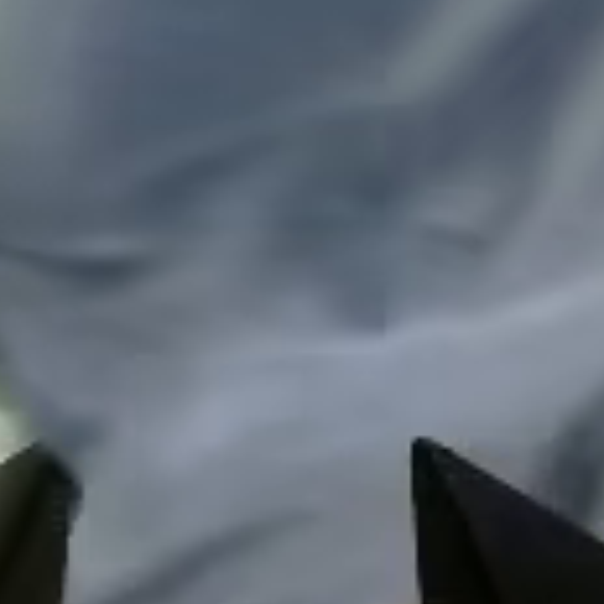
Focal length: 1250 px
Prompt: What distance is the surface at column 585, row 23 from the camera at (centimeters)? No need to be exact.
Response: 16 centimeters

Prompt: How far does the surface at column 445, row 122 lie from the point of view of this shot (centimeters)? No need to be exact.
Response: 17 centimeters

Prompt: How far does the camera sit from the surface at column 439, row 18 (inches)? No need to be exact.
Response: 6 inches

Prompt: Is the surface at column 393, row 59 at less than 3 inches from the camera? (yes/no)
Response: no

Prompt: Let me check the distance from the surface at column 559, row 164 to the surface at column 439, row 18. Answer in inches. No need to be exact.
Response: 2 inches

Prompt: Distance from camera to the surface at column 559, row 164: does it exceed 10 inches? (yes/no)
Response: no

